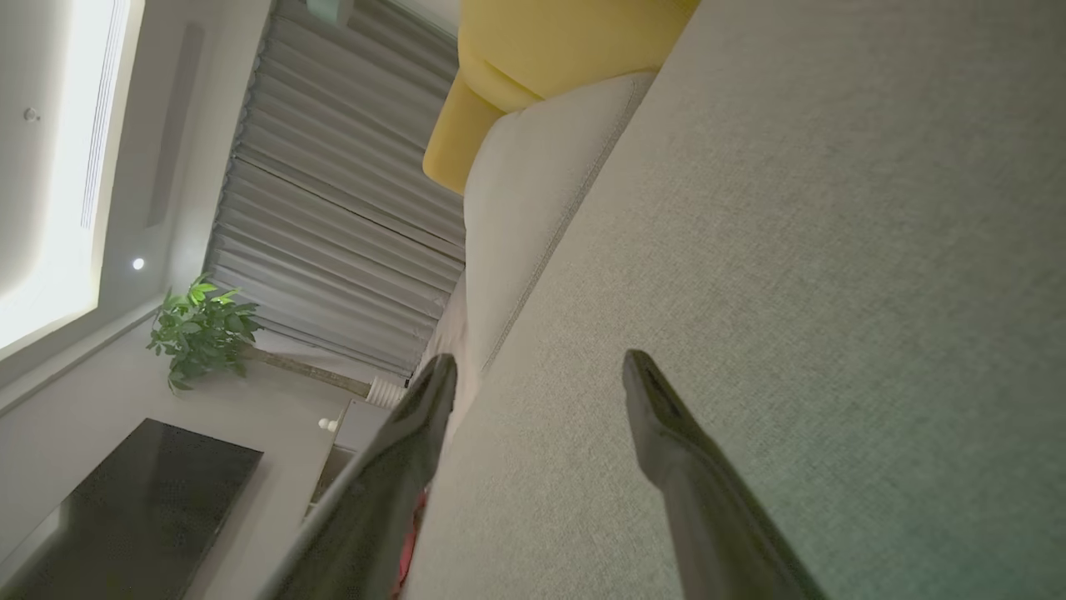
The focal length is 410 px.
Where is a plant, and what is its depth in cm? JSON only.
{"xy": [200, 328], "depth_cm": 293.2}
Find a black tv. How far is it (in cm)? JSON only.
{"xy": [126, 500], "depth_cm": 207.6}
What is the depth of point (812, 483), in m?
0.130
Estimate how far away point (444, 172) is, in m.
2.770
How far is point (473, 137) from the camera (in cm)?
266.0
